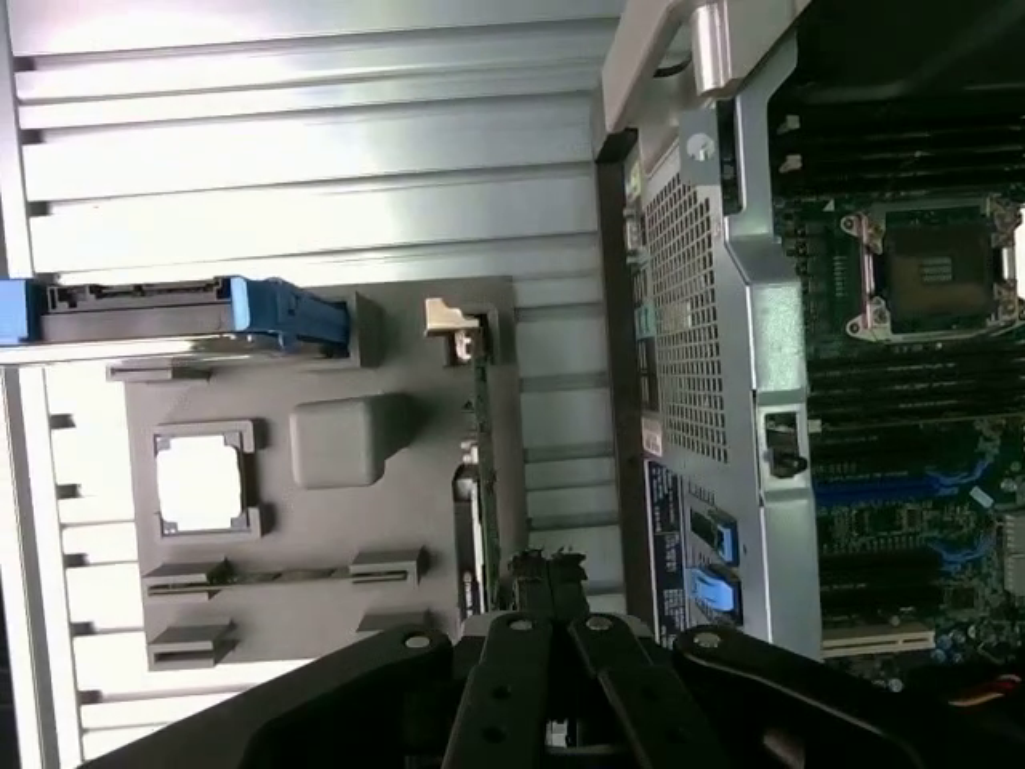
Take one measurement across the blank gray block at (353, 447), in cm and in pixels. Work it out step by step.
Physical span: about 2.9 cm
Opposite edges: (349, 399), (357, 485)
Apparent span = sqrt((357 - 349)^2 + (485 - 399)^2) = 86 px
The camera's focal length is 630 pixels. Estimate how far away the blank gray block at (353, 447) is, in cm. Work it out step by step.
Distance = focal length * physical span / apparent span = 630 * 2.9 / 86 = 21.2 cm
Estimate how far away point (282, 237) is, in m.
0.355
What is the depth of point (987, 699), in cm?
31.4
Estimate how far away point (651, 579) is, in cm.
34.7
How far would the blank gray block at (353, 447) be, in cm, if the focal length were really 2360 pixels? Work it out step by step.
Distance = focal length * physical span / apparent span = 2360 * 2.9 / 86 = 79.6 cm
